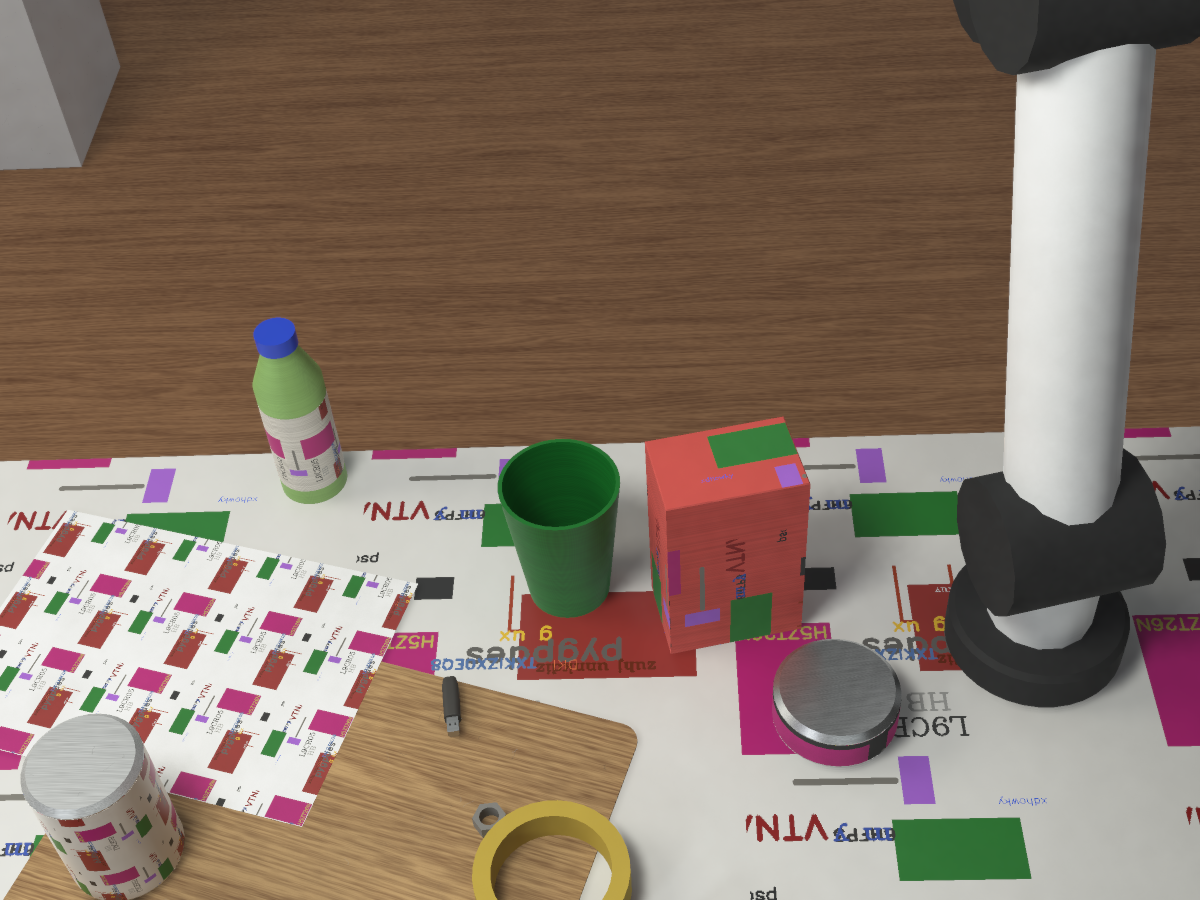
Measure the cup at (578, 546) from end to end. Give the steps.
Physical span ≈ 12.7 cm
Edges: (544, 441), (598, 606)
Span in the image = √((598 - 544)² + (606 - 441)²) = 174 px
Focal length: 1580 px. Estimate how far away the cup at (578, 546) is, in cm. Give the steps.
Distance = focal length × physical span / span in the image = 1580 × 12.7 / 174 = 115.3 cm
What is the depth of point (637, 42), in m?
2.80
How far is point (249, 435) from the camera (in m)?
2.18
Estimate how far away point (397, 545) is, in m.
1.21
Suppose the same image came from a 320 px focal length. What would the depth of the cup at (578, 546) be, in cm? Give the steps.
Distance = focal length × physical span / span in the image = 320 × 12.7 / 174 = 23.4 cm
